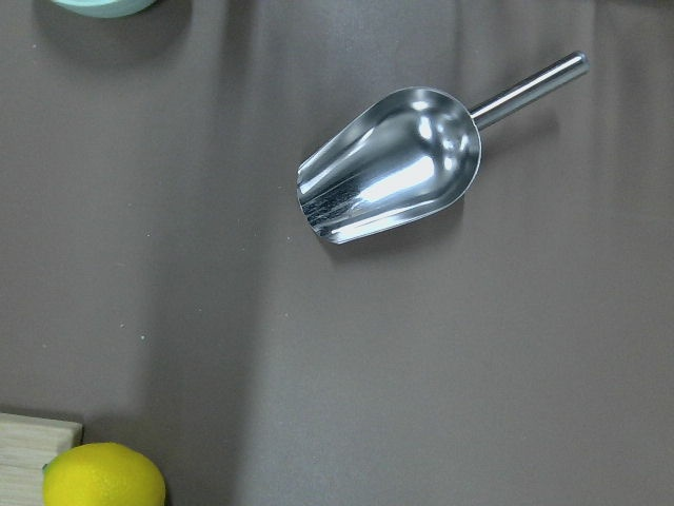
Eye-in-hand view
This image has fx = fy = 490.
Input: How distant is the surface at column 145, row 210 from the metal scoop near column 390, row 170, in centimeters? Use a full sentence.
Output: The Euclidean distance from the metal scoop near column 390, row 170 to the surface at column 145, row 210 measures 20.4 cm.
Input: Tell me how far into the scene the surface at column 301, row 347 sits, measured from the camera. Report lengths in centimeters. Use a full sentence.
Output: The depth of the surface at column 301, row 347 is 39.9 cm.
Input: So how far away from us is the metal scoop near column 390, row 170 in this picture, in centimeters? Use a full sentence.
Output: Relative to the camera, the metal scoop near column 390, row 170 sits at a depth of 38.2 cm.
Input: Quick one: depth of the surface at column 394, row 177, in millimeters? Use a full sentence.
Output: The estimated depth of the surface at column 394, row 177 from the camera is 382 mm.
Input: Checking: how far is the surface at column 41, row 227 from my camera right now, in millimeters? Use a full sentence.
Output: Relative to the camera, the surface at column 41, row 227 sits at a depth of 402 mm.
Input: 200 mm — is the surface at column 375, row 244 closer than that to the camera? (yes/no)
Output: no
